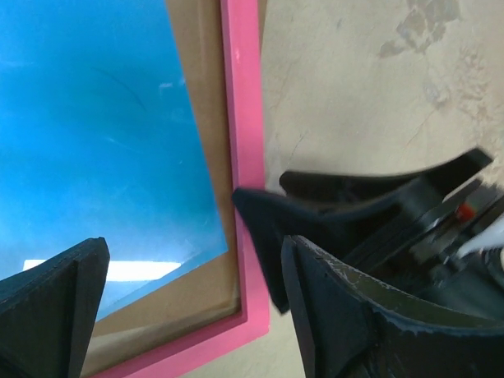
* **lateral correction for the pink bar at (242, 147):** Right
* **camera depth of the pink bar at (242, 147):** 9.5 inches
